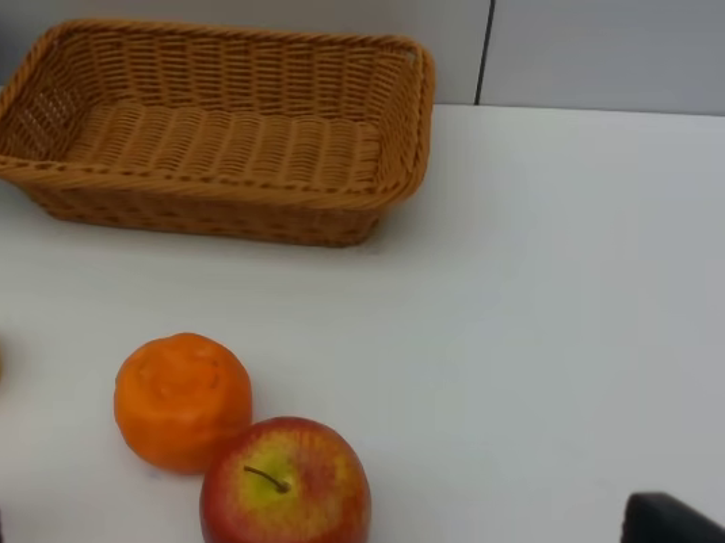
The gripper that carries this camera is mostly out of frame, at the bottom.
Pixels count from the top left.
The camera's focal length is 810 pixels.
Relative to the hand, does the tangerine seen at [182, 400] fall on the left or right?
left
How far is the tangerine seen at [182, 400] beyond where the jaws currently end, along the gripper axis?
about 25.7 cm
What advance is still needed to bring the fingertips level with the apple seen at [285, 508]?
about 19.0 cm
